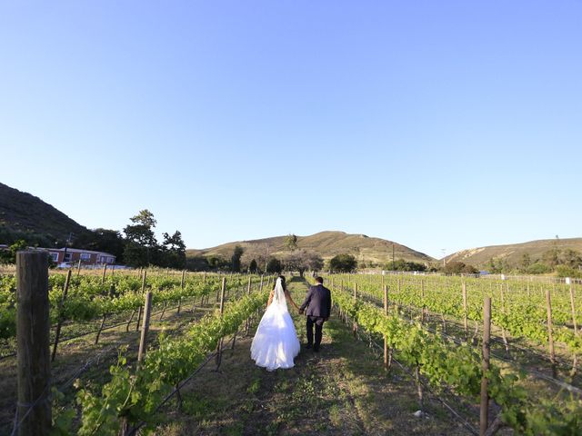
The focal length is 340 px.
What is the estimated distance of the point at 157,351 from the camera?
433 cm

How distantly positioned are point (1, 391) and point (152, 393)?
387cm

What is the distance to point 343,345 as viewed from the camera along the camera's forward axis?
9.31 meters

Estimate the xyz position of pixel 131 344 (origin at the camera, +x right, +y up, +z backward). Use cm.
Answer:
(-419, -333, -900)

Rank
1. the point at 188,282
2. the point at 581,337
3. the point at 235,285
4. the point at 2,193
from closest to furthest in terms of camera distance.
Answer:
1. the point at 581,337
2. the point at 188,282
3. the point at 235,285
4. the point at 2,193

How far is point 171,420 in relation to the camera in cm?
465

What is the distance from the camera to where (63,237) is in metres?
62.7

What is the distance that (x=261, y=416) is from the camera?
4.90m

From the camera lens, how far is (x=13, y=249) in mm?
26594

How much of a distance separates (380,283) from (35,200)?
7890cm

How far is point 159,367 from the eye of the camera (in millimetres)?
4055

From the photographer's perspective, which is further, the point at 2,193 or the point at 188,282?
the point at 2,193

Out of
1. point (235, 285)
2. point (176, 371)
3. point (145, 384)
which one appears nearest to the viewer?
point (145, 384)

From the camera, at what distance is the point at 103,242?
63438 millimetres

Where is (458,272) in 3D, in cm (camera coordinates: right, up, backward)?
(3241, -1045, -6625)

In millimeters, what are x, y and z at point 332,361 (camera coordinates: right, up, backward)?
(923, -3216, -7652)

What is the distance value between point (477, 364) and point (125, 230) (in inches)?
2379

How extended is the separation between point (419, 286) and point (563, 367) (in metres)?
19.9

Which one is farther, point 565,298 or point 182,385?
point 565,298

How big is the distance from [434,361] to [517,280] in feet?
171

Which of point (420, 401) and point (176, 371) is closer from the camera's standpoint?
point (176, 371)

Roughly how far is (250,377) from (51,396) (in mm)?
4844

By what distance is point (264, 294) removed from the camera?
13.9m
